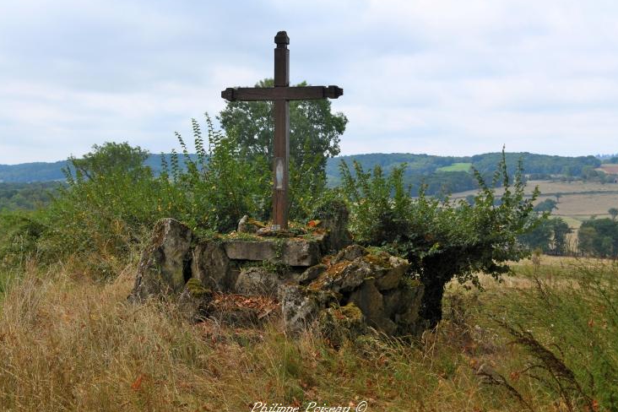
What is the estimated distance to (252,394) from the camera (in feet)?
15.5

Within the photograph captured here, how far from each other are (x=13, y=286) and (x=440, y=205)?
650cm

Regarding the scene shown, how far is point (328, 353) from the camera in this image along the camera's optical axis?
5.69m

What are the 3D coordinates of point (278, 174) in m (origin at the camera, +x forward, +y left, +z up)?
(8.30, 0.42, 0.43)

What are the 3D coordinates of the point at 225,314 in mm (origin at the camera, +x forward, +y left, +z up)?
(6824, 936, -1221)

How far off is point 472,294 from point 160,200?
5923mm

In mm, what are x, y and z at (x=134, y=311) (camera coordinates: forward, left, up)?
(6211, 1787, -1077)

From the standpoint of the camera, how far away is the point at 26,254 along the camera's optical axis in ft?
38.9

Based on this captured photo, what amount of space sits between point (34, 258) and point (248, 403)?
8.36 m

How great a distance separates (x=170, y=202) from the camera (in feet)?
35.1

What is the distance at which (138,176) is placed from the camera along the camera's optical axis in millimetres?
15633

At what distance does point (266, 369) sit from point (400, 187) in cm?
440

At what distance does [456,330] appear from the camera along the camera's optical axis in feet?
26.0

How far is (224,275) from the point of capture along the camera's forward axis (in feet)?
24.9

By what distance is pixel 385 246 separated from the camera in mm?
8703

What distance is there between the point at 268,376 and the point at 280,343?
602mm

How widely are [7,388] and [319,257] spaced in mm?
3761

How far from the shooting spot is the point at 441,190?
9.84m

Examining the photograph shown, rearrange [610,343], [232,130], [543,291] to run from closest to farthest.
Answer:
[610,343]
[543,291]
[232,130]

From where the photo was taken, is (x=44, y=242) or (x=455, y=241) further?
(x=44, y=242)

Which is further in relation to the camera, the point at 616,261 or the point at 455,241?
the point at 455,241

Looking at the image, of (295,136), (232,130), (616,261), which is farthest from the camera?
(295,136)
